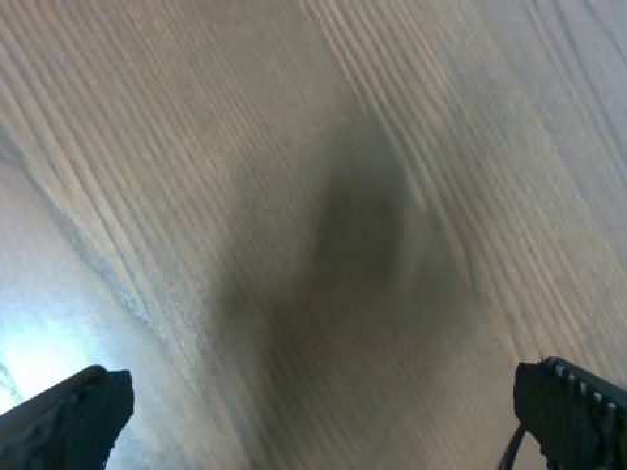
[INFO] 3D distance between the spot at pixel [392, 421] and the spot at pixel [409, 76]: 23.3 centimetres
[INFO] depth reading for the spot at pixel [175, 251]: 23.2 centimetres
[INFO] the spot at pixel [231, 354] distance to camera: 23.3 centimetres
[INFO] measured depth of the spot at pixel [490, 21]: 33.8 centimetres
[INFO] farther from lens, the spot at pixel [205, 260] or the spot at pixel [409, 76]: the spot at pixel [409, 76]
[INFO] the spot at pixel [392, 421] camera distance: 25.7 centimetres
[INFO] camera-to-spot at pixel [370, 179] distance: 27.8 centimetres
